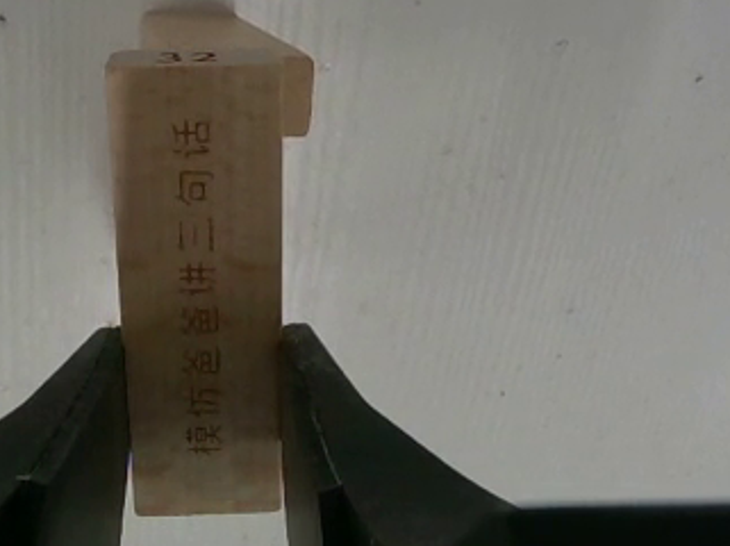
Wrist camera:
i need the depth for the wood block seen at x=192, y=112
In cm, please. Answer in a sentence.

It's 13.1 cm away.

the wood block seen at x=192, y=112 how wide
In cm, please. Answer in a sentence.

That'd be about 2.5 cm.

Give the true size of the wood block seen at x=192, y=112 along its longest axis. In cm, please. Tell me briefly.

Best guess, 7.4 cm.

